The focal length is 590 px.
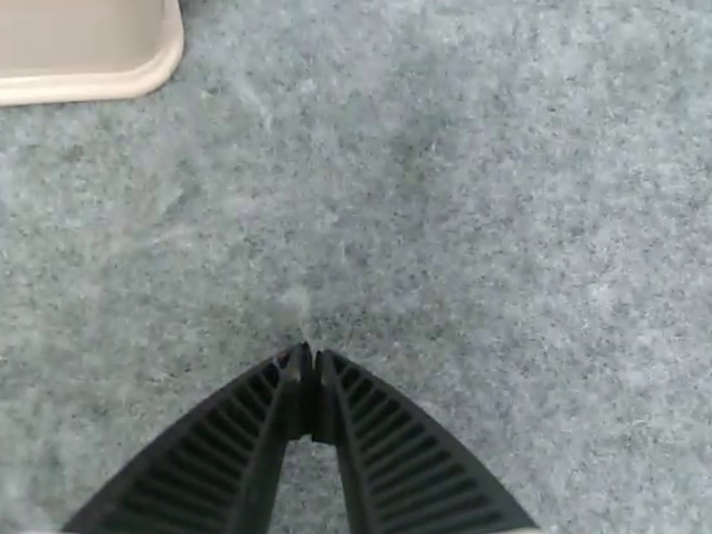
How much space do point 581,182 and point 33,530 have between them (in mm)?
165

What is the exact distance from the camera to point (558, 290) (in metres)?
0.166

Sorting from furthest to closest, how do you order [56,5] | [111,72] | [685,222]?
[685,222] > [111,72] > [56,5]

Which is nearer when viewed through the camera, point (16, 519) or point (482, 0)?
point (16, 519)

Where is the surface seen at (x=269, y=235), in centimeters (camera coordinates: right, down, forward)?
(-2.2, -0.8, 15.1)

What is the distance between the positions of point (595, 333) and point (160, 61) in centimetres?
13.7

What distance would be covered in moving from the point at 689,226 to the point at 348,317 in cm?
10.8

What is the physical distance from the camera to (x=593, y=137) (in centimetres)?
17.9

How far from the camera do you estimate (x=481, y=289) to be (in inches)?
6.34

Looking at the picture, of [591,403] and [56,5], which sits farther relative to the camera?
[591,403]

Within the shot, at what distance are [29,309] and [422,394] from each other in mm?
97

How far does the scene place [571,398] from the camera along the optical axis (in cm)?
16.0

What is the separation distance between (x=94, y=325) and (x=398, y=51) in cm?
11.1

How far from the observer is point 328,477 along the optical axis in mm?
141

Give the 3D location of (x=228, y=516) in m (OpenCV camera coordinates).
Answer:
(-0.018, 0.034, 0.081)

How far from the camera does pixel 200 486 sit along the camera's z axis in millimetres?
86

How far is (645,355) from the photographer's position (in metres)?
0.168

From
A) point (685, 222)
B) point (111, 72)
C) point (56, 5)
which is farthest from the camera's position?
point (685, 222)

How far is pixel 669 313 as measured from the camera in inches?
6.78

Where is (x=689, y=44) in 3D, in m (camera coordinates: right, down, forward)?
(0.109, -0.072, 0.196)

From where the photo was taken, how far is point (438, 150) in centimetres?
16.7

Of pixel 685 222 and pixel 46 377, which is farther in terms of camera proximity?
pixel 685 222

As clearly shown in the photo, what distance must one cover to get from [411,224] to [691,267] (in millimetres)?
86
